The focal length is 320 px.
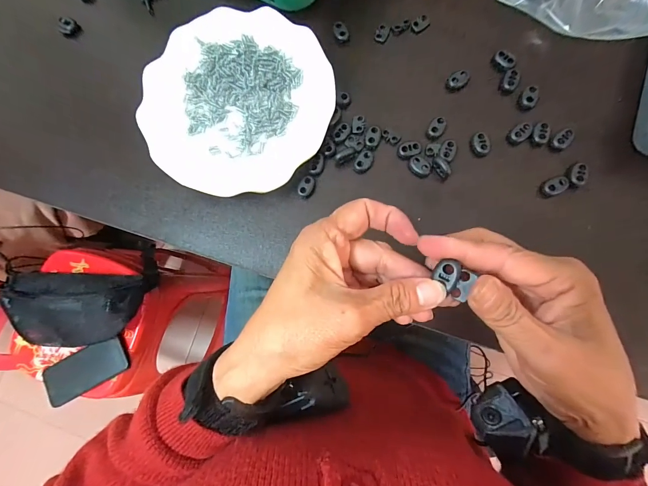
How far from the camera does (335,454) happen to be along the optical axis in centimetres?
17.2

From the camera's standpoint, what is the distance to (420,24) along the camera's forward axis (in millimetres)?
315

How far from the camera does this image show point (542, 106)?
11.44 inches

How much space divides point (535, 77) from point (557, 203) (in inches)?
4.70

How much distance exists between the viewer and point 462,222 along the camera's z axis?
28.9 centimetres

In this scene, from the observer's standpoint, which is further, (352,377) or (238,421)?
(352,377)

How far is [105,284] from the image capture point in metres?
0.584

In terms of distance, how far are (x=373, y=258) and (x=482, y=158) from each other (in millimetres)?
177

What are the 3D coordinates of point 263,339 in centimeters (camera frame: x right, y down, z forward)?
(-3.2, 5.1, 17.1)

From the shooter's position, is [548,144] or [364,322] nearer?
[364,322]

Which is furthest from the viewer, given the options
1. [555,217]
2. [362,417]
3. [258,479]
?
[555,217]

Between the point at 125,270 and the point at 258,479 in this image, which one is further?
the point at 125,270

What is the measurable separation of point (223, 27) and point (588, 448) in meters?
0.432

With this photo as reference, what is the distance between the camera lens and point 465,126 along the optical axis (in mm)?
301

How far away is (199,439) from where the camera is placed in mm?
187

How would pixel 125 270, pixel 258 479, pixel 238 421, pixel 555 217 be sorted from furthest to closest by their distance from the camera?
pixel 125 270 > pixel 555 217 > pixel 238 421 > pixel 258 479

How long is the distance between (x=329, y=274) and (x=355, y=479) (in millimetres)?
102

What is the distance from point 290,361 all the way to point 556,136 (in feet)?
0.966

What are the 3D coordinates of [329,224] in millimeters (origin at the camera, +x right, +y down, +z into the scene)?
(3, -11, 189)

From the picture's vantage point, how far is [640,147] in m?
0.275

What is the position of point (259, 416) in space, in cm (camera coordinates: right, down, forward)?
(-3.7, 10.0, 18.6)

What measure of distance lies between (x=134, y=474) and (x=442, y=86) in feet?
1.266

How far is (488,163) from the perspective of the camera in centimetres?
29.8
